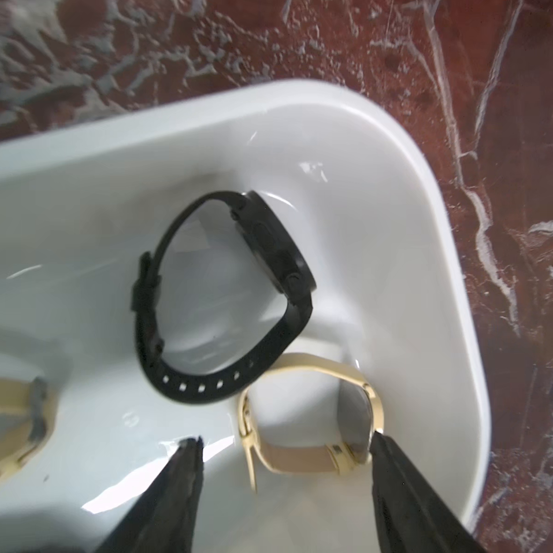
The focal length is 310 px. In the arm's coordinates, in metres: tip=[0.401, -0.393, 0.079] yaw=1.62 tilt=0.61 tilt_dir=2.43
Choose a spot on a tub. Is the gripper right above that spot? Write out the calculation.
Tub: pixel (397, 199)
Going straight down, the gripper lands at: (243, 393)
Gap right in the image ≈ 0.043 m
Gap up in the image ≈ 0.074 m
Image right, in the arm's axes = (cos(yaw), sin(yaw)) = (cos(1.62), sin(1.62)) = (-0.049, 0.999)
Image up, in the arm's axes = (-sin(yaw), cos(yaw)) = (-0.999, -0.049)
Move = gap right * image right + gap up * image up = 0.043 * (-0.049, 0.999) + 0.074 * (-0.999, -0.049) = (-0.076, 0.039) m
Goal = tip + move = (0.401, -0.393) + (-0.076, 0.039) = (0.325, -0.354) m
Length of the move = sqrt((-0.076)^2 + 0.039^2) = 0.085 m
Lined up (within 0.02 m)? 0.085 >= 0.02, so no
